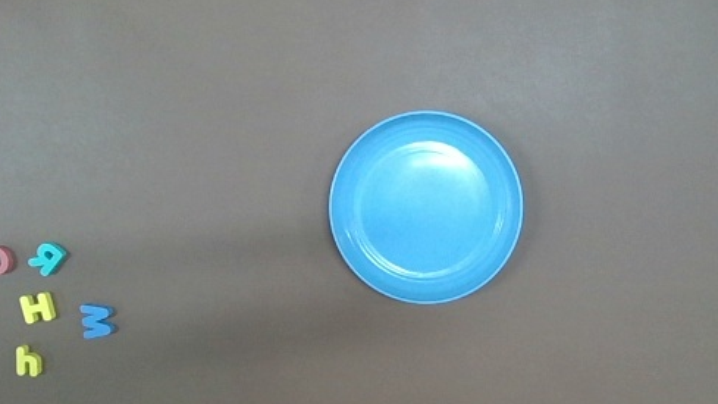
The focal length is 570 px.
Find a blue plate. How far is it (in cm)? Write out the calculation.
Pixel: (426, 206)
Endpoints: (328, 207), (523, 207)
Size in pixels = 523 - 328 = 195 px
True size ~ 19.9 cm
Distance from the camera = focal length * true size / size in pixels = 570 * 19.9 / 195 = 58.2 cm
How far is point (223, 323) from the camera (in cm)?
62.4
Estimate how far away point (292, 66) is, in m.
0.583
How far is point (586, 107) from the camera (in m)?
0.582
